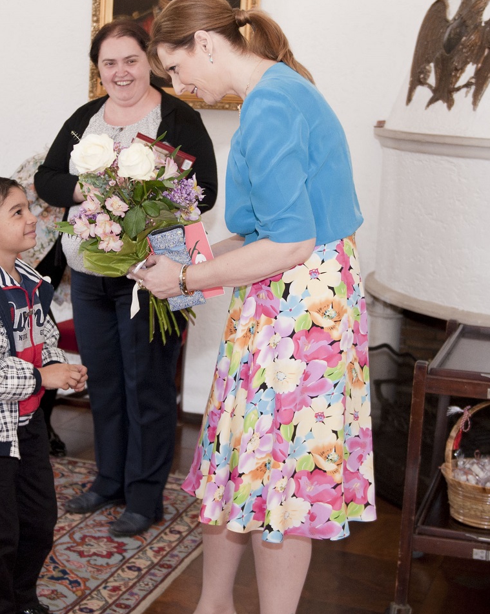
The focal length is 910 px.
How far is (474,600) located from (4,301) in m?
1.85

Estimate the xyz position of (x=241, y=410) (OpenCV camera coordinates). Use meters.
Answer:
(-0.01, 0.25, 2.23)

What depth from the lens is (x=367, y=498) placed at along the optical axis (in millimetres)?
2389

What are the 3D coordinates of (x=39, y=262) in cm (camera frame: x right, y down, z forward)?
(-88, -19, 383)

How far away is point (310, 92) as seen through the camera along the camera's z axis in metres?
2.08

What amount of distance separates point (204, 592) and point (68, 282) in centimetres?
199

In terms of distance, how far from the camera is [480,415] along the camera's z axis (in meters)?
3.60

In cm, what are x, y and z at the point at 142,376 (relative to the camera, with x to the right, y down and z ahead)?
(-37, 25, 325)

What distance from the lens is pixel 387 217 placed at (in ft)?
13.0

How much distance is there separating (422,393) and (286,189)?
3.20 ft

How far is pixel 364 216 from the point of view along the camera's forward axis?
4.44m

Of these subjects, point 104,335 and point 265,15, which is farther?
point 104,335

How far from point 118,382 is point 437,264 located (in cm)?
137

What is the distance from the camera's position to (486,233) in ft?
11.5

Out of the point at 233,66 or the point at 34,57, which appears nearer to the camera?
the point at 233,66

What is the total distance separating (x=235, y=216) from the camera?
7.25 ft

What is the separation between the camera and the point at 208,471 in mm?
2320

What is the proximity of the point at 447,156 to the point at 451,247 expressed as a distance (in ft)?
1.18

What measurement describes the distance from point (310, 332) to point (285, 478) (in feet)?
1.19

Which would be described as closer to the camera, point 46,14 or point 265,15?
point 265,15

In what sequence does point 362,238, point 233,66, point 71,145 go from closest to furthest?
point 233,66
point 71,145
point 362,238

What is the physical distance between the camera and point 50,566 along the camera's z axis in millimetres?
3048

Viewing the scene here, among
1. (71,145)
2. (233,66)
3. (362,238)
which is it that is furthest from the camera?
(362,238)
